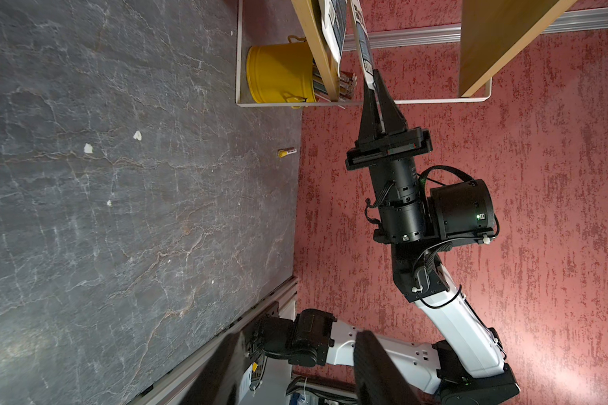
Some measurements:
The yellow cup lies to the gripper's left.
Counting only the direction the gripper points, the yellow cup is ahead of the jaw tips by 42 centimeters.
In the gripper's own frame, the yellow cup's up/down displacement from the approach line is 5 centimeters up.
